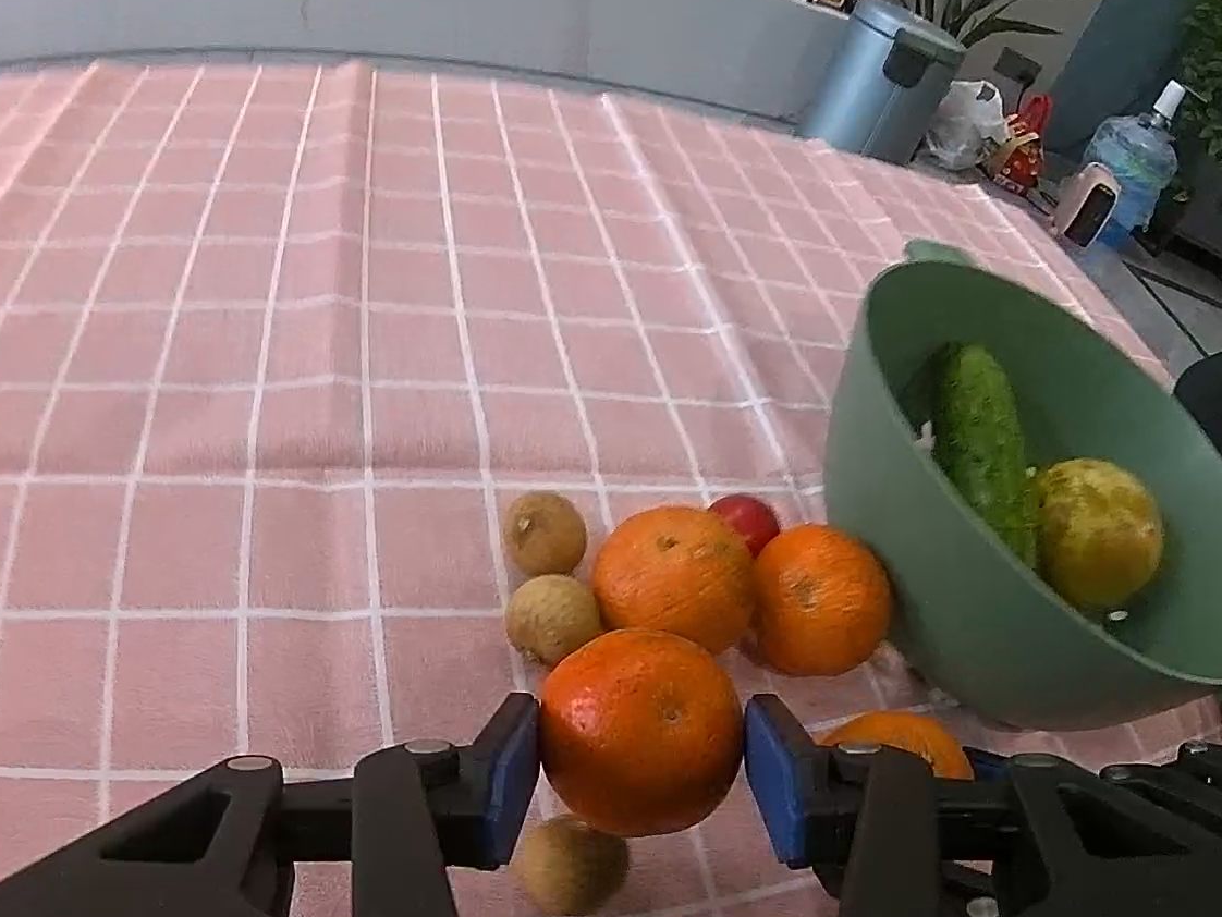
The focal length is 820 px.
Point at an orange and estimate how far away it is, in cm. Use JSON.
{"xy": [643, 731], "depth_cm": 14.1}
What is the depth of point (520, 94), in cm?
47.1
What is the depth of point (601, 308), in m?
0.347
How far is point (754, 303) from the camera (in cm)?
38.8
